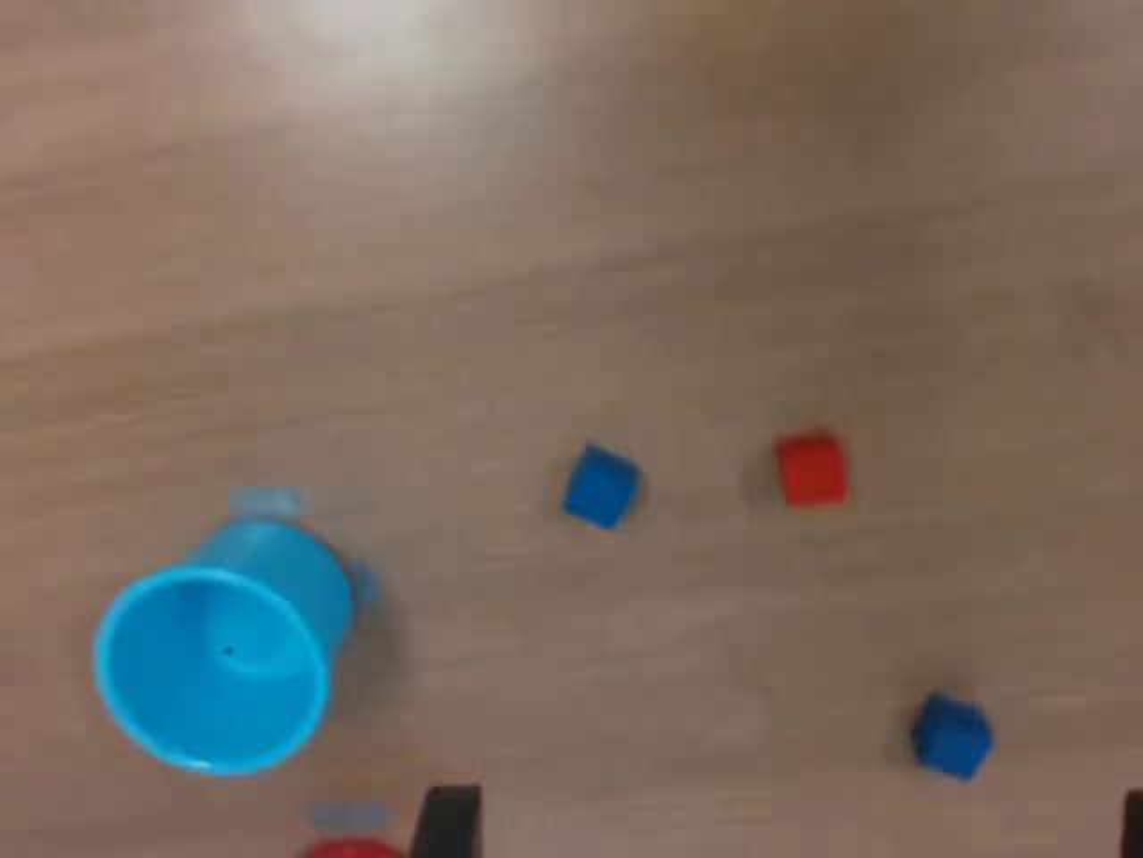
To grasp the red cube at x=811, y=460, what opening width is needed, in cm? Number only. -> 2.6
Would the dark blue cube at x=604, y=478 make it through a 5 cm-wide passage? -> yes
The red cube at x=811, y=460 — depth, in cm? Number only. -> 46.2
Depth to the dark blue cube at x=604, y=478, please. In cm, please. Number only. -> 47.5
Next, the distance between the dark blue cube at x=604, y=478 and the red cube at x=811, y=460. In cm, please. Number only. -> 8.9
